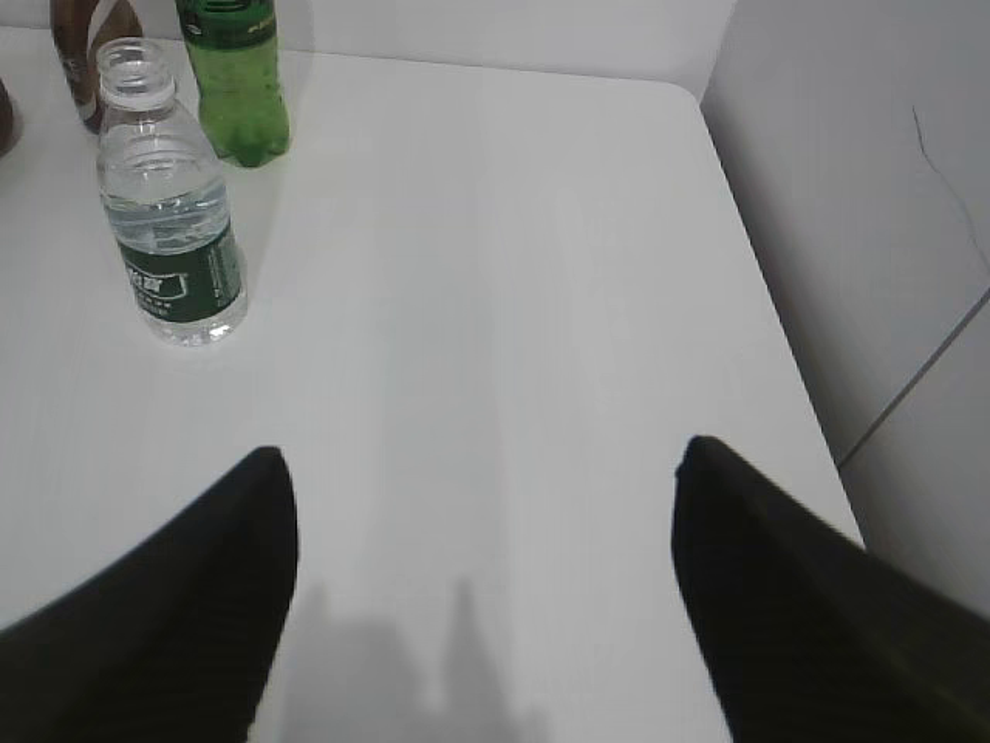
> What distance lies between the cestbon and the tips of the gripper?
29.8 cm.
